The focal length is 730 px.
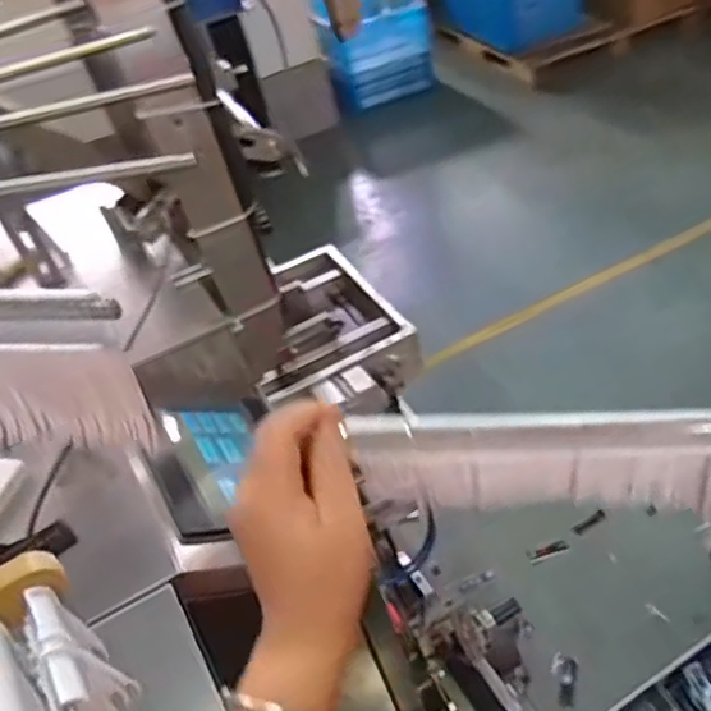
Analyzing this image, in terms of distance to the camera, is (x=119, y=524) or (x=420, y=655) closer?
(x=119, y=524)

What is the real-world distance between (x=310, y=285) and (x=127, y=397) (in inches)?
31.63

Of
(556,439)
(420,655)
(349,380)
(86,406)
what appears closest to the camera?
(86,406)

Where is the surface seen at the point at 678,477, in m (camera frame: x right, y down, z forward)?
(0.190, 0.072, 0.400)

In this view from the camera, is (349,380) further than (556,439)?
Yes

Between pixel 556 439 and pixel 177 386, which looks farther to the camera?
pixel 177 386

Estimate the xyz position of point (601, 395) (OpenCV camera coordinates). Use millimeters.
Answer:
(857, 143, 2421)

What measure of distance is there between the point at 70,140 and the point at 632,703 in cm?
109.0

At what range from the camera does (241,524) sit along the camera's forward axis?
36.8 centimetres

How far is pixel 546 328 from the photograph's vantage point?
246.5 centimetres

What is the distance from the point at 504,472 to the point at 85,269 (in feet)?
2.194

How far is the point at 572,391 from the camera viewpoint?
8.089ft

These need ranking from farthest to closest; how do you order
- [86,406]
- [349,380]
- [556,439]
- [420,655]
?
[420,655], [349,380], [556,439], [86,406]

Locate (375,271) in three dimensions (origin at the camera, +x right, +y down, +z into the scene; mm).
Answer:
(94, -327, 2970)

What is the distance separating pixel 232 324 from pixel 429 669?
0.610 metres

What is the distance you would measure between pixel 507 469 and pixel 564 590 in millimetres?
1344

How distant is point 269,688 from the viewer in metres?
0.340

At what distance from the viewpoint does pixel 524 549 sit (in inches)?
64.06

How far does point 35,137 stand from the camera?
0.821 meters

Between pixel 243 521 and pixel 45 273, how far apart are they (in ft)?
2.021

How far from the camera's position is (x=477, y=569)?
1.655 metres

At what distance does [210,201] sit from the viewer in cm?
73.2

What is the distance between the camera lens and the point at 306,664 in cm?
33.9
